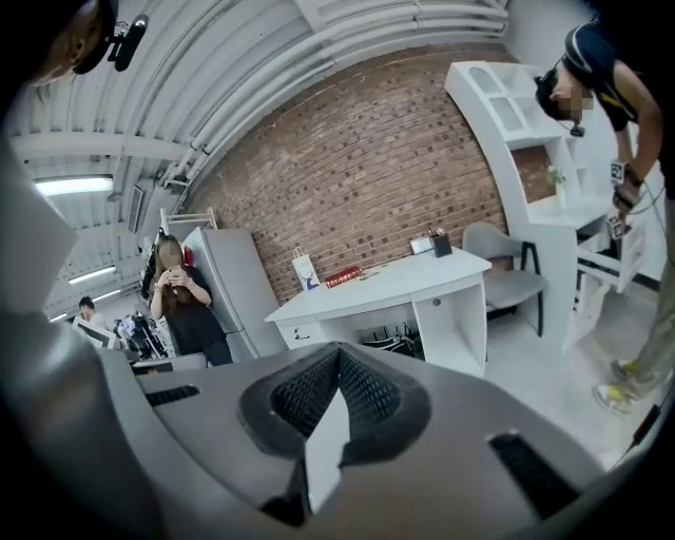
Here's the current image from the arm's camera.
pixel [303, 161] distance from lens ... 117.8 centimeters
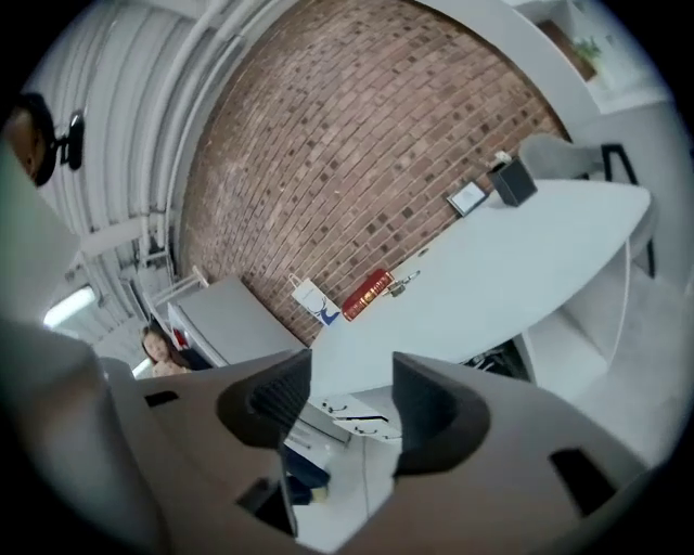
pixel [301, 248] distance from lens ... 93.0 centimeters
